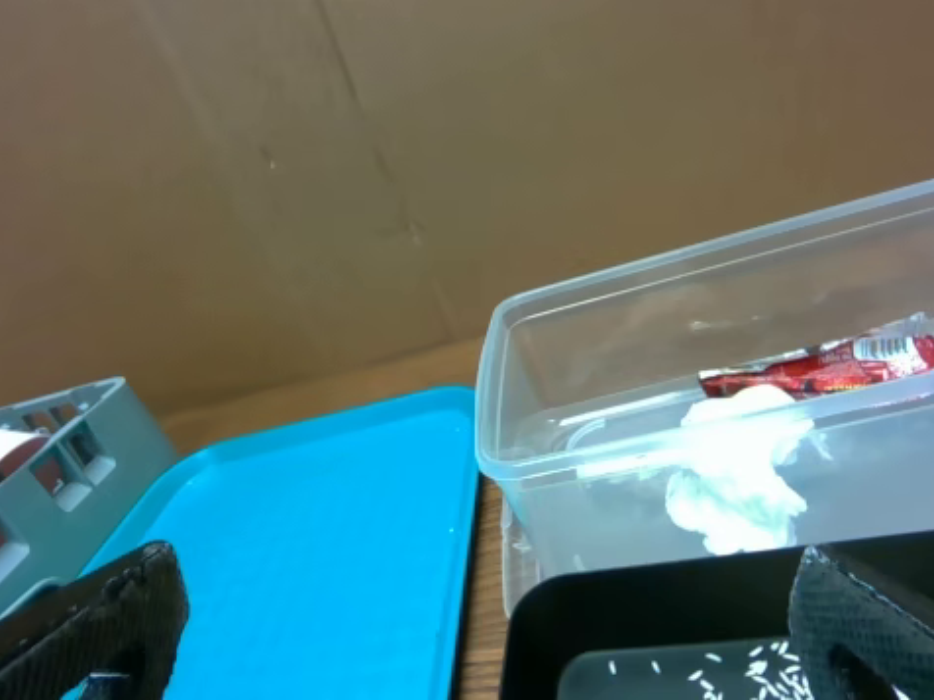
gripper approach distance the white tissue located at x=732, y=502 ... 5.7 inches.
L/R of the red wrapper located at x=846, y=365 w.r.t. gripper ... Right.
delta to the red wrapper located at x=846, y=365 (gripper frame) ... Right: 8.0 inches / down: 3.5 inches / forward: 10.0 inches.
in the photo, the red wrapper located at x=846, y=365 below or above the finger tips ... Above.
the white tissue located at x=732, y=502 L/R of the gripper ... Right.
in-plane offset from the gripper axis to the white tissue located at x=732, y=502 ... Right: 4.1 inches / down: 4.0 inches.
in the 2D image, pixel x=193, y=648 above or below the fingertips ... Below.
